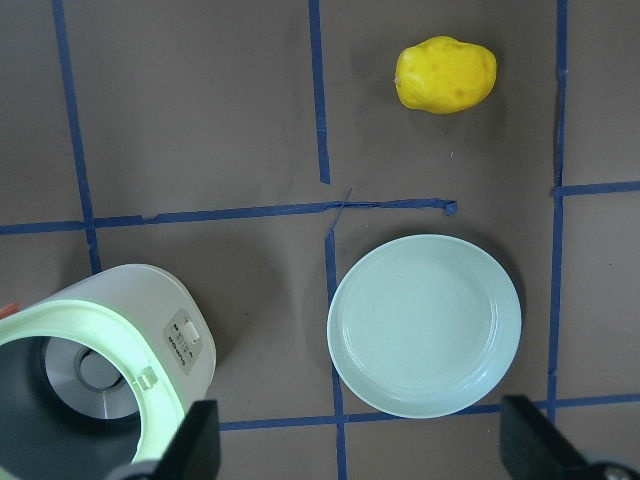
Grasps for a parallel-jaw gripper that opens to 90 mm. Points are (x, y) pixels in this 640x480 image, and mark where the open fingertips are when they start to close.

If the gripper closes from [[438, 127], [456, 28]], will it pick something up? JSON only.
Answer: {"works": true}

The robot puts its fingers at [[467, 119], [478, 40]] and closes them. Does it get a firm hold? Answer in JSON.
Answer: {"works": true}

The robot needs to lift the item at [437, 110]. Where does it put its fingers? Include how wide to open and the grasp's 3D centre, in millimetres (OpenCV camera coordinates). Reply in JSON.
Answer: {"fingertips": [[439, 125], [446, 28]], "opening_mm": 86, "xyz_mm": [108, -147, 428]}

